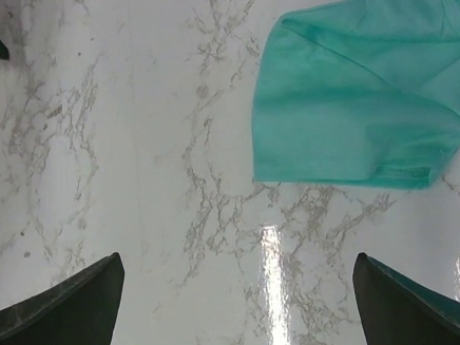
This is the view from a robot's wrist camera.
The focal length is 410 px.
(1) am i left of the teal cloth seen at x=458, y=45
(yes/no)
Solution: yes
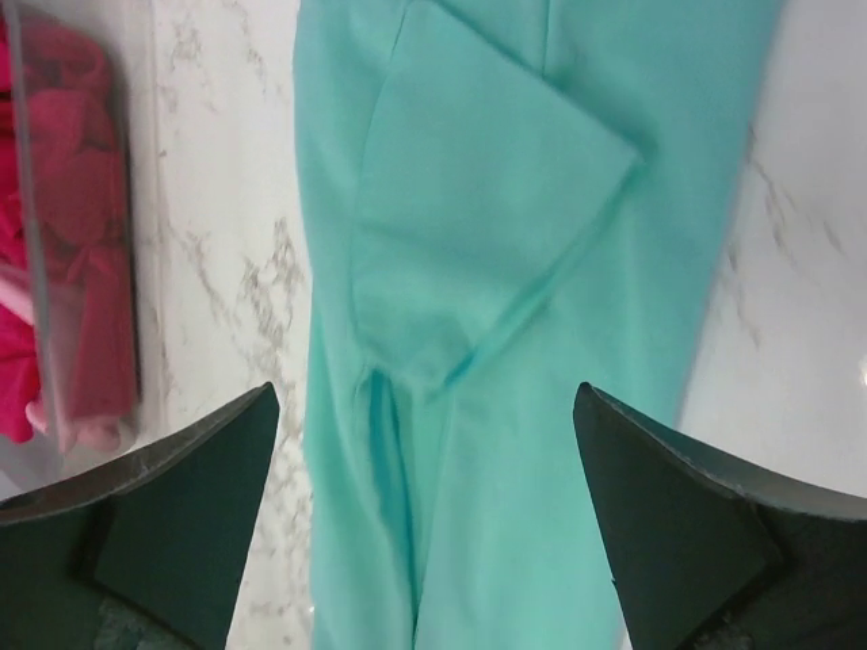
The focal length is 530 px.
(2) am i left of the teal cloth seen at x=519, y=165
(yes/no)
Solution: yes
